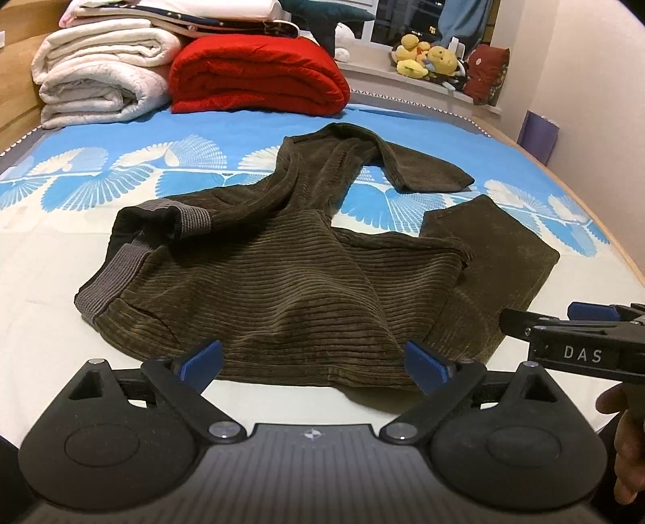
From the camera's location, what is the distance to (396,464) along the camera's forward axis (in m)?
0.049

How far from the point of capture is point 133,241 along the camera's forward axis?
1.079 ft

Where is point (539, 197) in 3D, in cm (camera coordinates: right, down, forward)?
(70.0, -22.6, 72.7)

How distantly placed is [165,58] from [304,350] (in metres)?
0.960

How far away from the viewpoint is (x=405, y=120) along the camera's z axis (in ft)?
3.313

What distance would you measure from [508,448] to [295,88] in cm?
95.0

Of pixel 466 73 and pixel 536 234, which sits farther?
pixel 466 73

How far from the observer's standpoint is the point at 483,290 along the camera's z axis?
1.269 feet

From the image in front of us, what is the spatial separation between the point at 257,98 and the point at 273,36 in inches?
9.15

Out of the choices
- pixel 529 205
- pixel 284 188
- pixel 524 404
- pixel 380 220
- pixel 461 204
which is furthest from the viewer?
pixel 529 205

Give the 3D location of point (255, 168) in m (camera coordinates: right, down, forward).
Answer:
(-0.118, -0.200, 0.559)

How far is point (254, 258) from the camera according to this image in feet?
1.185

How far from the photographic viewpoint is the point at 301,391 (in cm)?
26.0

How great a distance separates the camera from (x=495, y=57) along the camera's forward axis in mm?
1043

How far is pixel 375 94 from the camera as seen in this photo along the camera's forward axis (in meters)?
1.253

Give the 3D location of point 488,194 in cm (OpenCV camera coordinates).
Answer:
(44.2, -19.3, 65.9)

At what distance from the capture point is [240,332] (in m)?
0.290

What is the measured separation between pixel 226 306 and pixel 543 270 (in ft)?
1.796

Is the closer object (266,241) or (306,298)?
(306,298)

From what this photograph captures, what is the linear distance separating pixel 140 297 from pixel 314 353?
196 millimetres

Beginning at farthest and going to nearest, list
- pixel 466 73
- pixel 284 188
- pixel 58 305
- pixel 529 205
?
pixel 466 73 → pixel 529 205 → pixel 284 188 → pixel 58 305

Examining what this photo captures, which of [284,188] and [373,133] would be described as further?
[373,133]

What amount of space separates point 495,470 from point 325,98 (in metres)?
0.967
